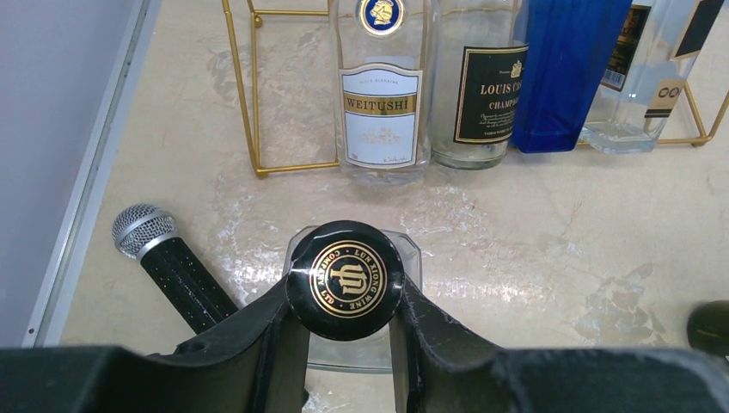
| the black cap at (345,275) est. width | 3.3 centimetres. |
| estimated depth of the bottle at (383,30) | 25.5 centimetres. |
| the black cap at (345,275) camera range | 10.5 centimetres. |
